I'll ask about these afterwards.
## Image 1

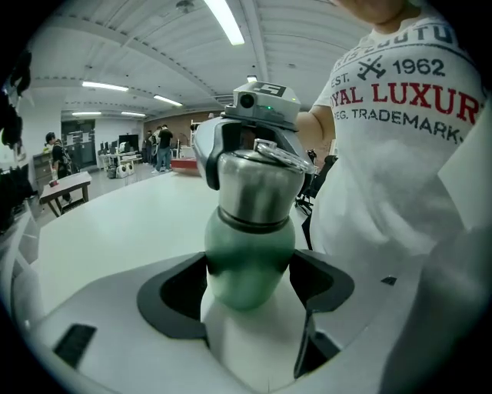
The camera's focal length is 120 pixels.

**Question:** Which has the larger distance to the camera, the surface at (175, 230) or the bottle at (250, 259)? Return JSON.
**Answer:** {"result": "surface at (175, 230)"}

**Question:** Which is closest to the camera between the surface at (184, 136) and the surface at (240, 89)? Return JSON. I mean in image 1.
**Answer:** {"result": "surface at (240, 89)"}

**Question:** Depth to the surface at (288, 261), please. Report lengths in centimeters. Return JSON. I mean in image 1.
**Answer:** {"result_cm": 9.5}

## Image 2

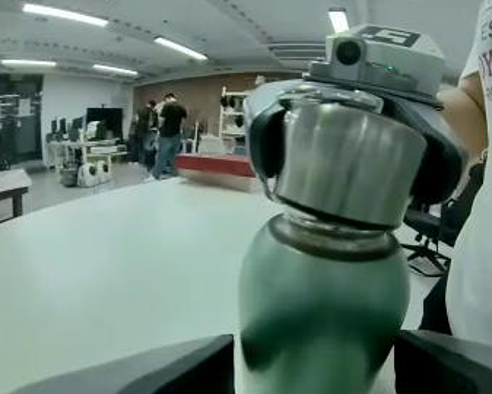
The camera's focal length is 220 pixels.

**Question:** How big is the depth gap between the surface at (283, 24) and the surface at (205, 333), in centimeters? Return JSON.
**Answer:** {"result_cm": 304.1}

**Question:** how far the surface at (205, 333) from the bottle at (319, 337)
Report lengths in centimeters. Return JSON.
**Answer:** {"result_cm": 11.2}

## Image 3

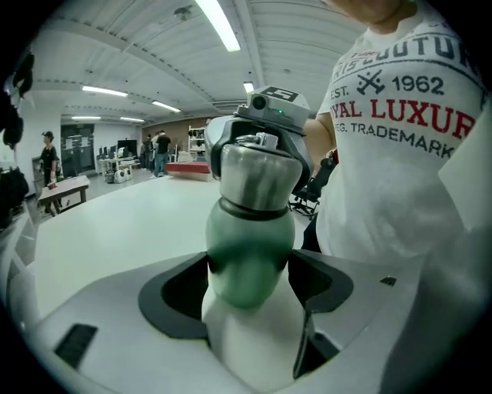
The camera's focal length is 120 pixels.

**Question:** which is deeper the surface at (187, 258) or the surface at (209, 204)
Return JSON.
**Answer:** {"result": "surface at (209, 204)"}

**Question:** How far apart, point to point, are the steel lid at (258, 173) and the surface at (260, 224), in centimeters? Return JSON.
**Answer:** {"result_cm": 3.4}

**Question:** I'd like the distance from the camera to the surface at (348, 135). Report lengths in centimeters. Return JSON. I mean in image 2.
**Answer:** {"result_cm": 5.1}

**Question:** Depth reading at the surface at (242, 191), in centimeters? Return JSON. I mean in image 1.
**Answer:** {"result_cm": 6.8}

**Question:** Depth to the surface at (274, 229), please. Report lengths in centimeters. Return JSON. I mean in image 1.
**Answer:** {"result_cm": 7.8}

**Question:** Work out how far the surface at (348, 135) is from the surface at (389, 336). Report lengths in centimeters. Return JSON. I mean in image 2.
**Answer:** {"result_cm": 8.4}

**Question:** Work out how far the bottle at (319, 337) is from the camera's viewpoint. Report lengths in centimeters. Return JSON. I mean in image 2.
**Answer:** {"result_cm": 6.9}

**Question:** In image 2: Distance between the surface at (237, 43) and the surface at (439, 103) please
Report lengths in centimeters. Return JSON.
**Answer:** {"result_cm": 507.9}

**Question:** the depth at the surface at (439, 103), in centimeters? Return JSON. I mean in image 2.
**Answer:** {"result_cm": 10.4}

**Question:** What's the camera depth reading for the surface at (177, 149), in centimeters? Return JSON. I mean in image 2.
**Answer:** {"result_cm": 429.8}

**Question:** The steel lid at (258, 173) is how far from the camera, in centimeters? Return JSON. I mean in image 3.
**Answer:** {"result_cm": 6.7}

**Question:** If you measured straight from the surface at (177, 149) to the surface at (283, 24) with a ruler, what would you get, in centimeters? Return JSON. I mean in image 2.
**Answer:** {"result_cm": 283.2}

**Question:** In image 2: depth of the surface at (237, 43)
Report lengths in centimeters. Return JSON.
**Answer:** {"result_cm": 417.4}

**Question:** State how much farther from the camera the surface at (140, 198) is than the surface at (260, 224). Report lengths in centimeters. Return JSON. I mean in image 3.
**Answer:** {"result_cm": 21.0}

